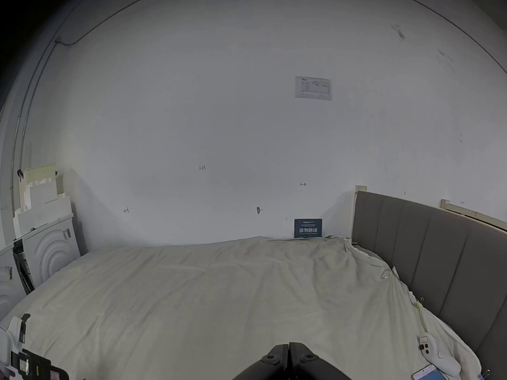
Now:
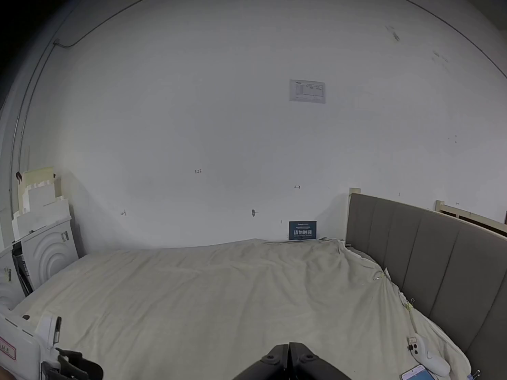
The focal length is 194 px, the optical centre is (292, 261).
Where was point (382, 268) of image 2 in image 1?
[390, 267]
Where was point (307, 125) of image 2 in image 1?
[313, 123]
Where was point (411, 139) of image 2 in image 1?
[417, 137]
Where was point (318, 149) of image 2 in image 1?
[324, 147]
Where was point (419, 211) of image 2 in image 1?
[429, 209]
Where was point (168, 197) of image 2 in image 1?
[172, 194]
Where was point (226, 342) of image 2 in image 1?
[233, 341]
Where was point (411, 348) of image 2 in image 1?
[422, 347]
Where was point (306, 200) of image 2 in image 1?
[312, 197]
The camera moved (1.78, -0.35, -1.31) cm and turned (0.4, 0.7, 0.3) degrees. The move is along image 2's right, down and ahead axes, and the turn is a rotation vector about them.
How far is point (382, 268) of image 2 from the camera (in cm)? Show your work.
In image 1: (390, 267)
Lens distortion: too large to triangulate
Estimated depth ≈ 73.1 cm
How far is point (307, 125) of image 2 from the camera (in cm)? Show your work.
In image 1: (313, 123)
Lens distortion: too large to triangulate
Estimated depth ≈ 98.1 cm
